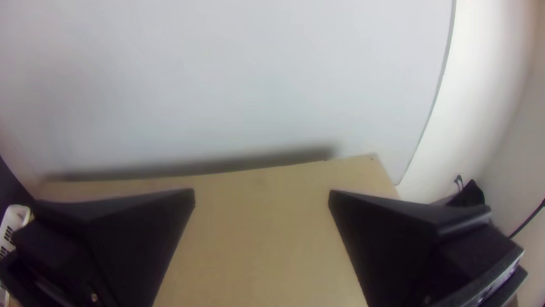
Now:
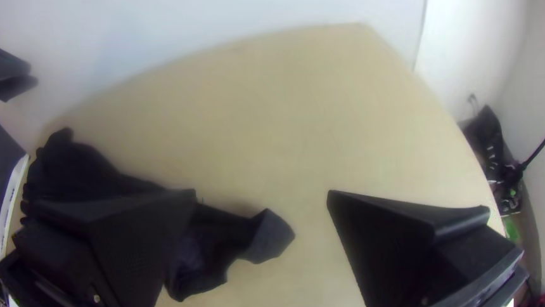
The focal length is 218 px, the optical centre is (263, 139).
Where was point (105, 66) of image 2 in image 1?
[115, 147]
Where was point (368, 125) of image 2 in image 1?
hidden
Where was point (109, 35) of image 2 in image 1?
[121, 120]
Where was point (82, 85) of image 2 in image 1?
[87, 154]
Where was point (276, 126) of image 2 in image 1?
[298, 281]
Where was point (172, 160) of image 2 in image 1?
[212, 297]
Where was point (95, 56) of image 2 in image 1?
[105, 134]
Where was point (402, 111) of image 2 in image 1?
hidden
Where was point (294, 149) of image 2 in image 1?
[311, 300]
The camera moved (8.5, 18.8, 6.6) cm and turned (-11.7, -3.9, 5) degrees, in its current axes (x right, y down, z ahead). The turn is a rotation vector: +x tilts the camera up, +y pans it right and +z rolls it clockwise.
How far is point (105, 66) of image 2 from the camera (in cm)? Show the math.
In image 1: (115, 147)
Lens distortion: too large to triangulate
Depth ~ 56.7 cm
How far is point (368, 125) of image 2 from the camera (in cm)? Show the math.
In image 1: hidden, so can't triangulate
Depth ~ 25.8 cm
